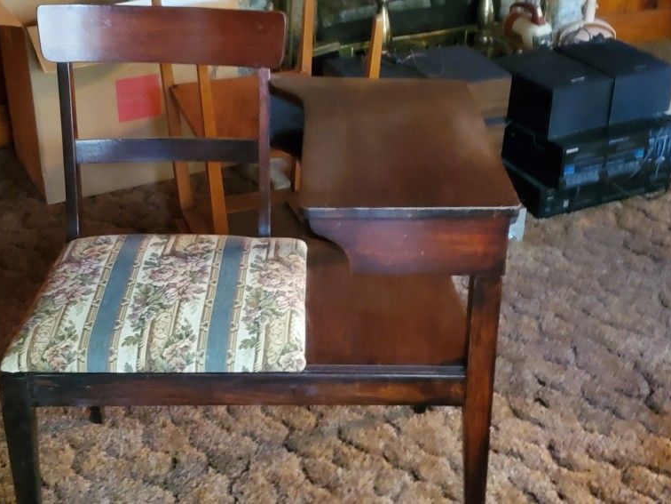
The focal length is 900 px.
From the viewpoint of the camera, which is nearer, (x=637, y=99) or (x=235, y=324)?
(x=235, y=324)

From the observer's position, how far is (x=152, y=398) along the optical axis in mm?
1249

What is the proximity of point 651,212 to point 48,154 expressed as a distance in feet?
5.29

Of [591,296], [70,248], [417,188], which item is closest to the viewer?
[417,188]

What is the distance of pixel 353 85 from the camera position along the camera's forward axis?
4.77 feet

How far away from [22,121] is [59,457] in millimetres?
1189

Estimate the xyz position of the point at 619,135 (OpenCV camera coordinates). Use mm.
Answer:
(748, -306, 2384)

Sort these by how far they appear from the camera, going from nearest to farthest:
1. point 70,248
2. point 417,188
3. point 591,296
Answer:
point 417,188 < point 70,248 < point 591,296

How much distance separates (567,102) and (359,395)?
1.33 metres

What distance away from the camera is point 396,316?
140cm

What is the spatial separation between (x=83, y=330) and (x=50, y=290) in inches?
4.7

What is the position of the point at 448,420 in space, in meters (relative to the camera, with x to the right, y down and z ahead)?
(0.21, 0.32, 1.71)

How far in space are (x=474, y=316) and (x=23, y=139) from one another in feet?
5.69

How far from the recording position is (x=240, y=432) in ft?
5.53

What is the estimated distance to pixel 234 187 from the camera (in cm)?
254

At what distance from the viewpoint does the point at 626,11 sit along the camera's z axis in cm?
359

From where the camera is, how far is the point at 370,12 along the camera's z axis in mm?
2812

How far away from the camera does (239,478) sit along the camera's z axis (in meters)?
1.59

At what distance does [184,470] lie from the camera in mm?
1603

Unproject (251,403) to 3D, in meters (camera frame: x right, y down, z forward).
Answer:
(-0.12, 0.21, 1.27)

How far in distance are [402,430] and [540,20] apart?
5.18 ft

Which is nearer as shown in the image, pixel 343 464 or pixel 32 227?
pixel 343 464

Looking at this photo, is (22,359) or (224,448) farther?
(224,448)
